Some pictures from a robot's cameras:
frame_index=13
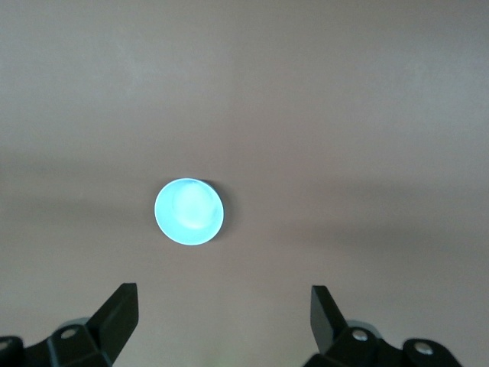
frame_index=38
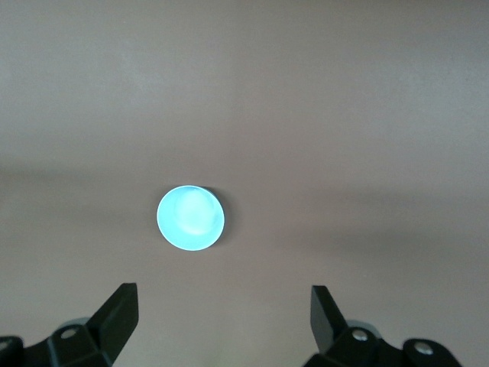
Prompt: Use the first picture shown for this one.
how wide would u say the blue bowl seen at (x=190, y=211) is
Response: About 4.8 inches

